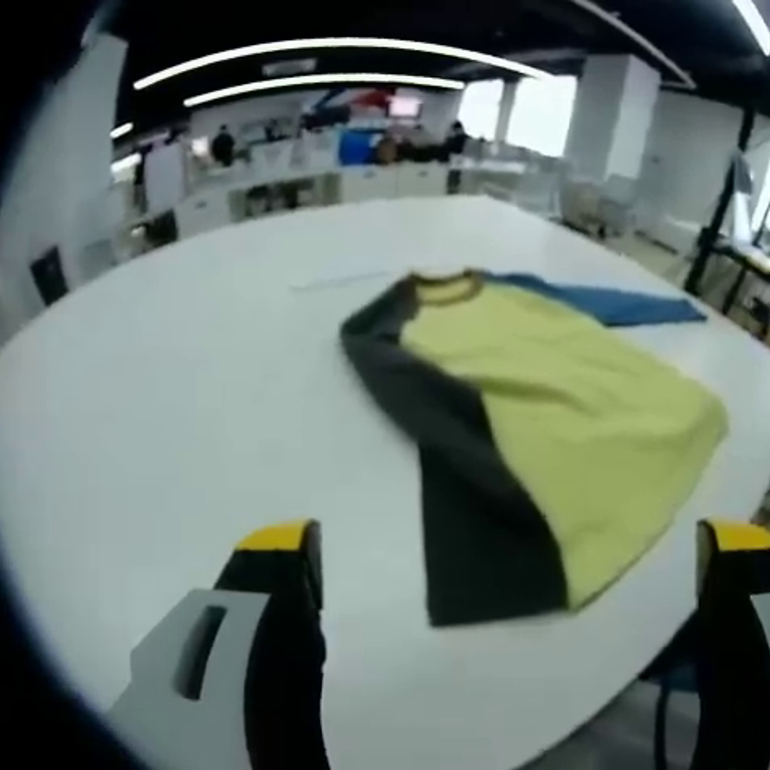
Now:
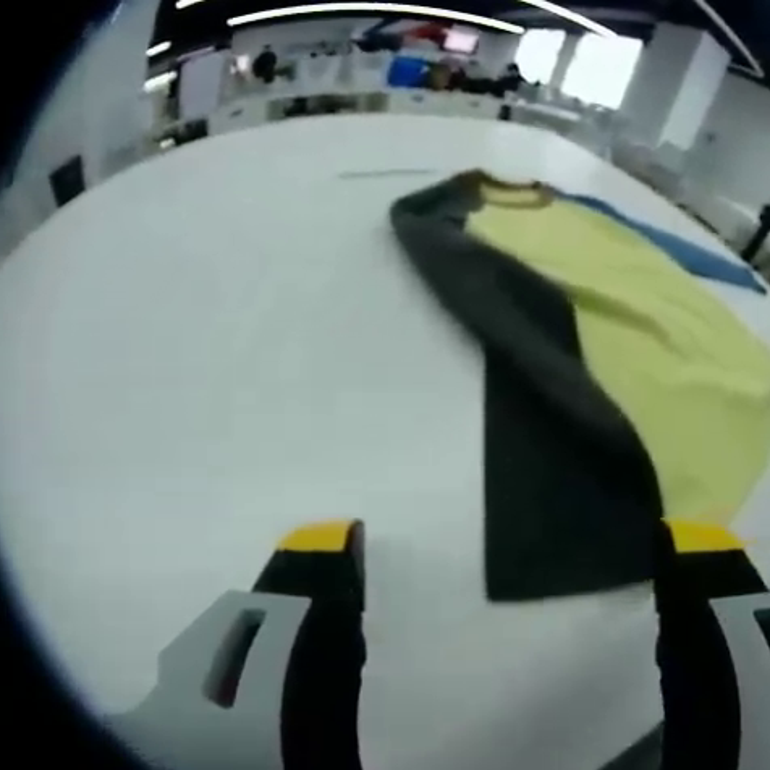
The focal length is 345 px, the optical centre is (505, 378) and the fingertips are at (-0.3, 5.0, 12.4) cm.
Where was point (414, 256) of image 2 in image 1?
[361, 372]
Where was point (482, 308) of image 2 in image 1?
[412, 416]
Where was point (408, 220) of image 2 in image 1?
[353, 340]
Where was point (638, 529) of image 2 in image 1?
[540, 572]
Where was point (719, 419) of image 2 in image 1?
[630, 463]
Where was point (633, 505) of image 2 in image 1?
[535, 554]
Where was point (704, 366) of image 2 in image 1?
[616, 419]
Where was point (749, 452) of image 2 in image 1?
[665, 485]
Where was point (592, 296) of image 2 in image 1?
[504, 383]
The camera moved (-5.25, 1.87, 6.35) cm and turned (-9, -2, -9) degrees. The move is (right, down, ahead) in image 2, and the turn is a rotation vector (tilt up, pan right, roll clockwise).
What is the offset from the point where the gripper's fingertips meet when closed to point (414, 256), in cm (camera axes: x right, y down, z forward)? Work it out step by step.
In image 1: (361, 372)
Lens distortion: too large to triangulate
Estimated depth ≈ 23.7 cm
Right of the camera ≈ -6.7 cm
Down from the camera ≈ -9.0 cm
Offset = (right, down, depth) - fingertips = (-6.7, -9.0, 23.7) - (-0.3, 5.0, 12.4) = (-6.4, -14.0, 11.3) cm
Between the fingers? no
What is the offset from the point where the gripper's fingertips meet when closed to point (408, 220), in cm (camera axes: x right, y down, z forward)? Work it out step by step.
In image 1: (353, 340)
Lens distortion: too large to triangulate
Estimated depth ≈ 25.3 cm
Right of the camera ≈ -7.9 cm
Down from the camera ≈ -12.9 cm
Offset = (right, down, depth) - fingertips = (-7.9, -12.9, 25.3) - (-0.3, 5.0, 12.4) = (-7.6, -17.9, 12.9) cm
Between the fingers? no
